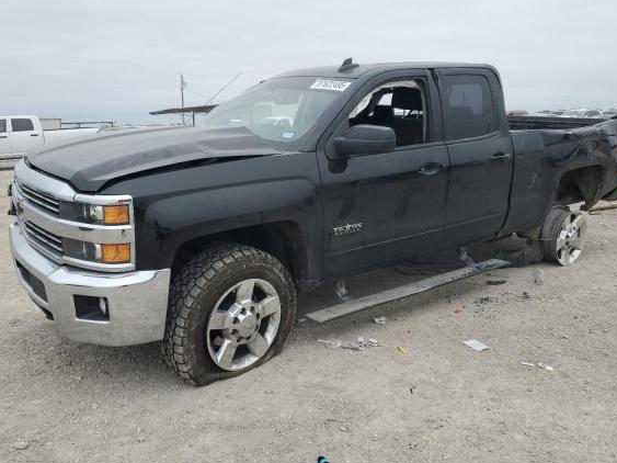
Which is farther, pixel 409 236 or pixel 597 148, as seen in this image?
pixel 597 148

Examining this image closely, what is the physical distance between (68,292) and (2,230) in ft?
18.1

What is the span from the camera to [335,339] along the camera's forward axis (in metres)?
4.15

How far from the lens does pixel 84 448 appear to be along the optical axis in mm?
2891

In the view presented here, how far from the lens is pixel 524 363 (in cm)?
378

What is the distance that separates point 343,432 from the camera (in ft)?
9.87

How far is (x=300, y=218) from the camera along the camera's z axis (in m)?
3.56

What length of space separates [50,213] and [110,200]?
54 centimetres

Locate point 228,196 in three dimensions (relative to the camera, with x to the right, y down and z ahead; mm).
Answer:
(-457, -197, 3234)

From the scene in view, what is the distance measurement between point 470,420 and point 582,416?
62cm

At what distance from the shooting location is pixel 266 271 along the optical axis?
351 cm

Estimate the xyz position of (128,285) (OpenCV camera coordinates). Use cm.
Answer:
(-94, 28, 297)

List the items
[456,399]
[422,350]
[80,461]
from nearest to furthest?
[80,461]
[456,399]
[422,350]

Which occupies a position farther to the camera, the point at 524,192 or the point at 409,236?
the point at 524,192

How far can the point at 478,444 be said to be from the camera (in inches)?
114

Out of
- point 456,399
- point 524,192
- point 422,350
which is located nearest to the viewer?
point 456,399

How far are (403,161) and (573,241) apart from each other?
2.81 meters

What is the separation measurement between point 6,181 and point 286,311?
1274cm

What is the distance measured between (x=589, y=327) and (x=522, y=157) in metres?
1.53

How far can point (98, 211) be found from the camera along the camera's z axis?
289cm

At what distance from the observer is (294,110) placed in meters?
4.08

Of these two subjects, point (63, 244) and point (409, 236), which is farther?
point (409, 236)

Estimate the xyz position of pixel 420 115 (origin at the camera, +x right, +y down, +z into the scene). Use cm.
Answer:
(90, -94, 461)
